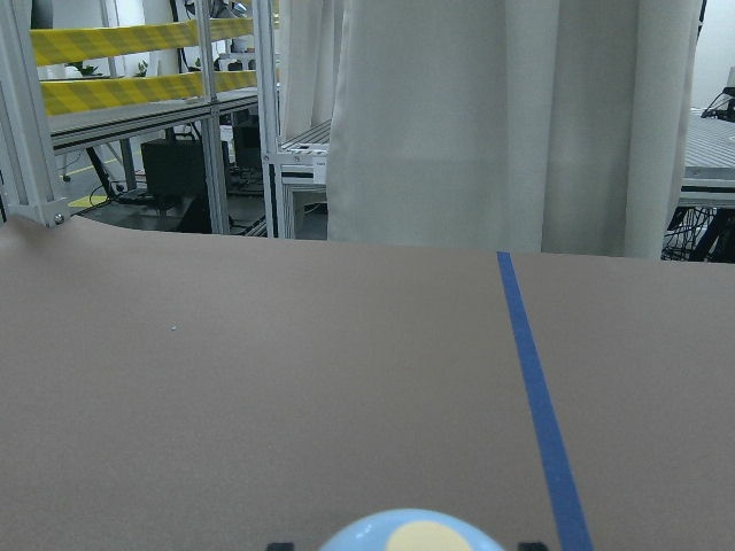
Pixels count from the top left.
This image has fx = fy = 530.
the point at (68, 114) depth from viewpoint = 147.4 cm
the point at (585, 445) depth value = 21.8 cm
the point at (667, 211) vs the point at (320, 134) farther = The point at (320, 134)
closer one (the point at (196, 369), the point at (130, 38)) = The point at (196, 369)
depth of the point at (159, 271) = 39.2 cm
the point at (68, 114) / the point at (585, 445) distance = 164.1 cm
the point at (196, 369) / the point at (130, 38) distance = 174.8 cm
